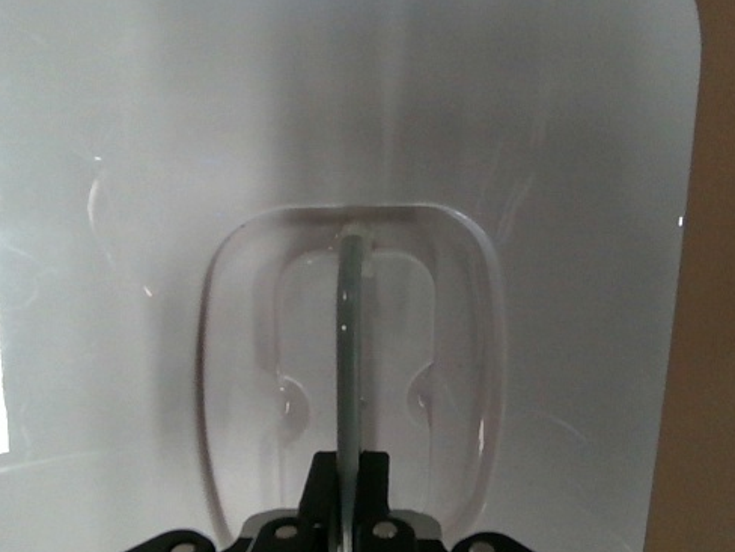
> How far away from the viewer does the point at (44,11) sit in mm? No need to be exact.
approx. 173 mm
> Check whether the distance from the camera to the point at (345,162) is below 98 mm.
nope
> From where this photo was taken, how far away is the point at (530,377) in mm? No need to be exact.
approx. 229 mm
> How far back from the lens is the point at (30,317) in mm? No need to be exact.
approx. 192 mm
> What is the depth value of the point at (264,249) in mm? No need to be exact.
approx. 198 mm
